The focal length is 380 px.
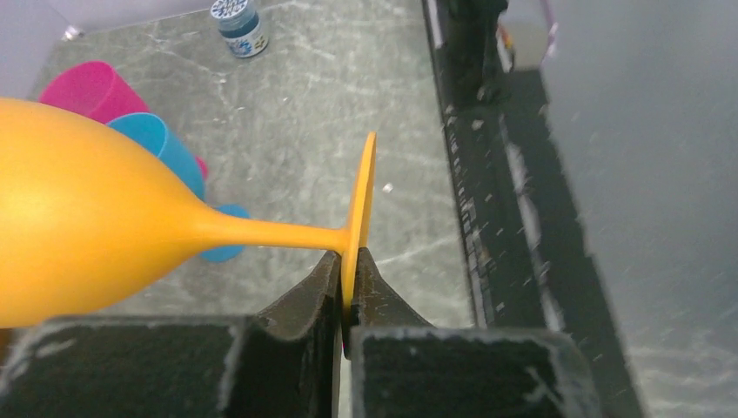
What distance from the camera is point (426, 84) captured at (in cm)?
49.8

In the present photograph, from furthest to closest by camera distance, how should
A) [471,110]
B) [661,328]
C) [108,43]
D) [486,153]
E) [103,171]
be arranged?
[108,43] > [471,110] > [486,153] > [661,328] > [103,171]

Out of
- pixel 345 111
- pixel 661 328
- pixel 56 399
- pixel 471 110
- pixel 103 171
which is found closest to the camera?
pixel 56 399

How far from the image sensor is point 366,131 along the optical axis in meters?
0.48

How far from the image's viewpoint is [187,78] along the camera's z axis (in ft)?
1.96

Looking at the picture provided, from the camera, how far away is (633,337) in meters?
0.32

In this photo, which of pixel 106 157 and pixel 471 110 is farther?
pixel 471 110

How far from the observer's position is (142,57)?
649mm

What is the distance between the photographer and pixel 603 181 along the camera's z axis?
39.0 cm

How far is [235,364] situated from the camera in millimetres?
32

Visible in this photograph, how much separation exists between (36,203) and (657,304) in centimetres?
42.3

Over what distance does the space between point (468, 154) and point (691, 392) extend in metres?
0.29

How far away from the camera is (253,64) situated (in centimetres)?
58.4

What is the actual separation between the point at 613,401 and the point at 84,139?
38.6cm

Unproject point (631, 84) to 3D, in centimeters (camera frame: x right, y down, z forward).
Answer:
(30.9, -14.9, 43.6)

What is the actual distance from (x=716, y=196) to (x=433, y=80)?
0.33 m

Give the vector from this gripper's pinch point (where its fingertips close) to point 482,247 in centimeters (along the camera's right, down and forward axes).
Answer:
(12.3, 2.0, 23.5)

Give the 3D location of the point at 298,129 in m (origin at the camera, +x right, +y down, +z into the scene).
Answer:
(-0.094, -0.110, 0.504)

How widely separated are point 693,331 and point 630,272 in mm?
63

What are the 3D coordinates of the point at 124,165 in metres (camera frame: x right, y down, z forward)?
(-0.076, -0.014, 0.116)

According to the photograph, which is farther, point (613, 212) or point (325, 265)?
point (613, 212)

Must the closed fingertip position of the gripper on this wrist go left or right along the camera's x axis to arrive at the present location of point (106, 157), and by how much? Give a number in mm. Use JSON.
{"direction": "left", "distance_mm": 74}

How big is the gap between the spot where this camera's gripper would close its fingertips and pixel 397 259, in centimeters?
25.2

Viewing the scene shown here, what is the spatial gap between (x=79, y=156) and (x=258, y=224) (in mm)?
55

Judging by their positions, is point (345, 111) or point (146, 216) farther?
point (345, 111)

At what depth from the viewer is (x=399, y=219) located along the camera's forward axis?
41.7 cm

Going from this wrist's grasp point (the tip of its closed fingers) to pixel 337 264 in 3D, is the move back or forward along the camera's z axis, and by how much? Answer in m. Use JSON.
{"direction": "back", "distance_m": 0.026}
